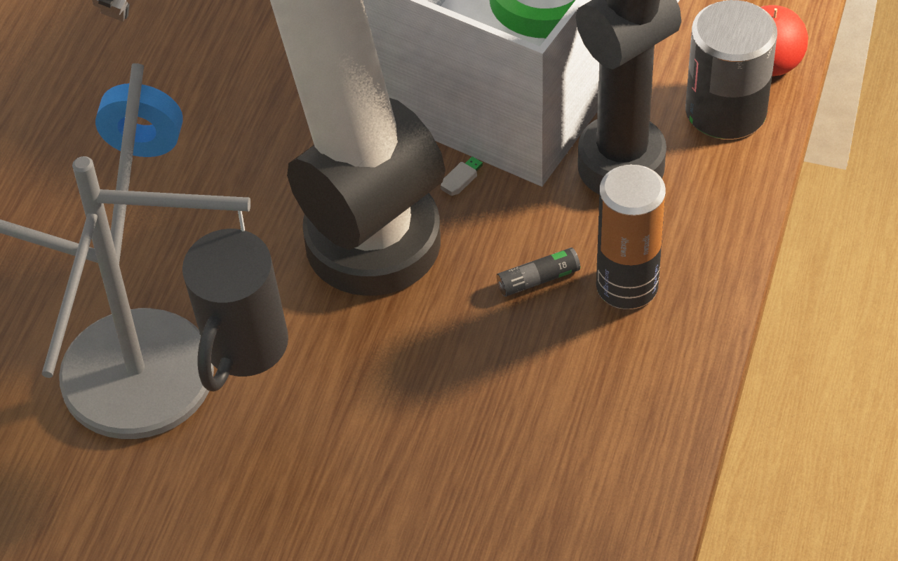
Query: So how far away from us is the can near (730, 69) in this picture?
Result: 1.82 m
Query: How far do you reckon the plug near (461, 176) is from the can near (730, 69)?
Result: 0.25 m
Query: Find the distance between point (116, 354) and the camera.
Result: 1.76 m
